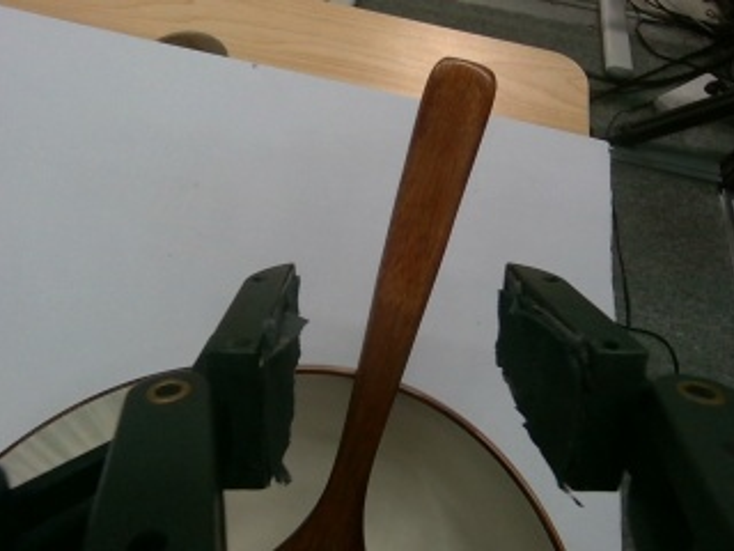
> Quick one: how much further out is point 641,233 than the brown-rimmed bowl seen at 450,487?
94.7 cm
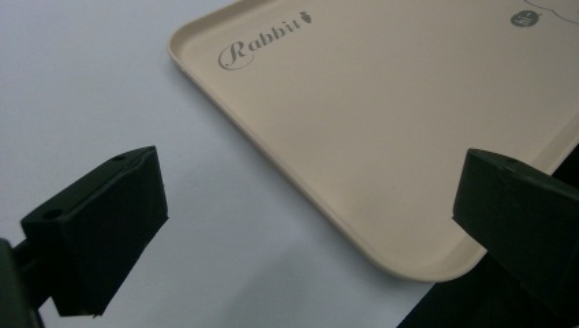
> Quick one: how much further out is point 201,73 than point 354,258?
8.2 cm
